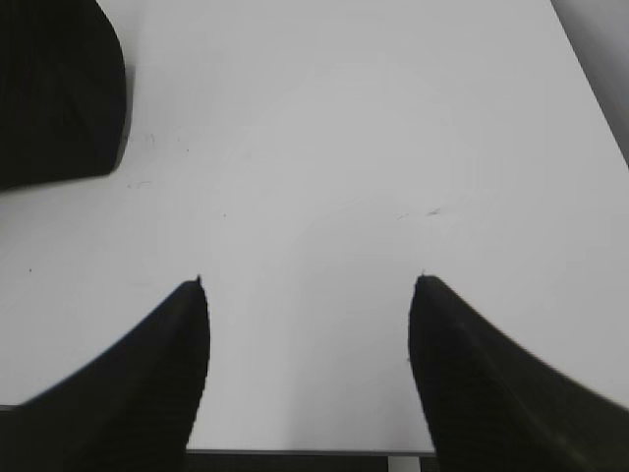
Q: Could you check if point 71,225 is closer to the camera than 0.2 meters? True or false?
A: False.
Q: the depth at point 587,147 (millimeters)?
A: ~454 millimeters.
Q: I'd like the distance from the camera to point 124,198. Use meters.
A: ~0.427 meters.
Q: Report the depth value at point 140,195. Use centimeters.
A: ~42.9 centimeters.
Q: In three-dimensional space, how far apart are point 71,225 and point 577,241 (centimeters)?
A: ~42.1 centimeters.
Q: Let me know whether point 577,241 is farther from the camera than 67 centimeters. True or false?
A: False.
